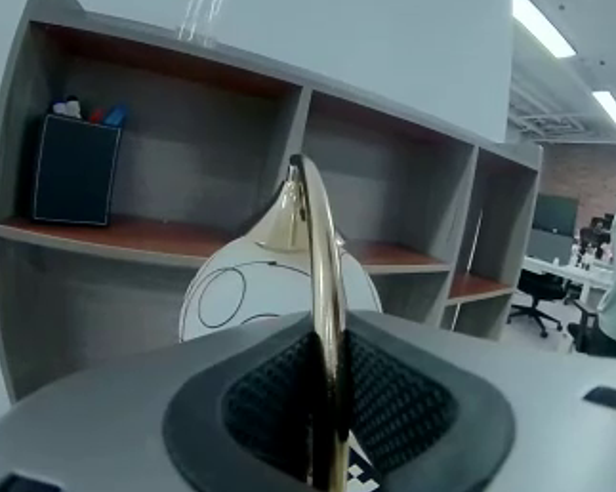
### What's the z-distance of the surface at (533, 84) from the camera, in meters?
2.677 meters.

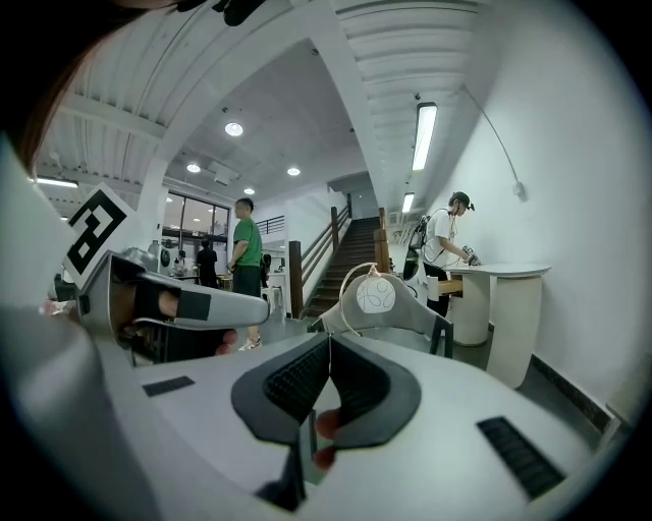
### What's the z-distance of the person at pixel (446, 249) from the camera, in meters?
1.337 meters.

